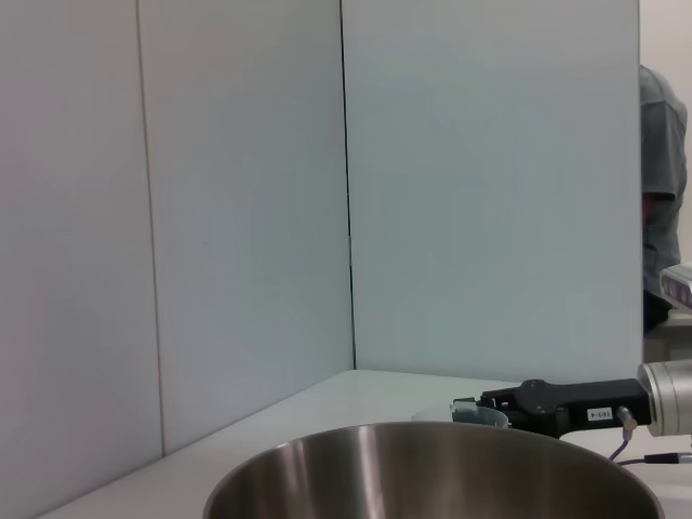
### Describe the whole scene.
A large, shiny metal container fills the bottom of the view, on or near a white surface enclosed by plain white panels. Behind it on the right, a black and silver robotic arm with a gripper reaches in next to a clear, round object. Part of a person in a grey shirt shows past the edge of the panels.

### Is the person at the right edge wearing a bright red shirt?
No, the shirt is grey.

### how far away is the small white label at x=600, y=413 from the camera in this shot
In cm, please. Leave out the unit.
51.1

